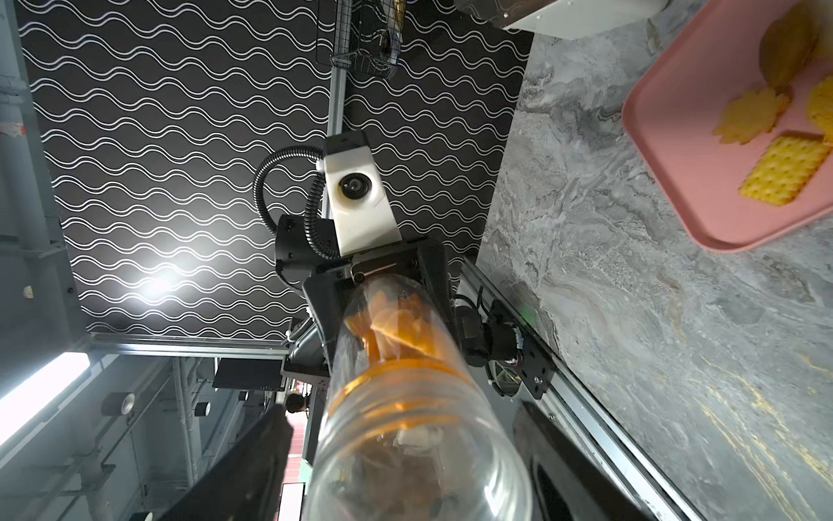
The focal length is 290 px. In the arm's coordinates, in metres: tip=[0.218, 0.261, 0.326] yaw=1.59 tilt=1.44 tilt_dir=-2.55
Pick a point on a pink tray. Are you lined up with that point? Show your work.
Pink tray: at (704, 71)
Spot straight below the gripper: (406, 421)
Offset right in the image ~ 0.017 m
Offset up in the image ~ 0.294 m
Image right, in the arm's axes = (cos(yaw), sin(yaw)) = (cos(1.59), sin(1.59)) = (-0.019, 1.000)
Image up, in the arm's axes = (-sin(yaw), cos(yaw)) = (-1.000, -0.019)
Move = offset right * image right + offset up * image up = 0.017 * (-0.019, 1.000) + 0.294 * (-1.000, -0.019) = (-0.294, 0.011) m
Goal = tip + move = (0.218, 0.261) + (-0.294, 0.011) = (-0.076, 0.272) m
Distance to move = sqrt((-0.294)**2 + 0.011**2) = 0.294 m
Lined up (within 0.02 m)? 0.294 >= 0.02, so no
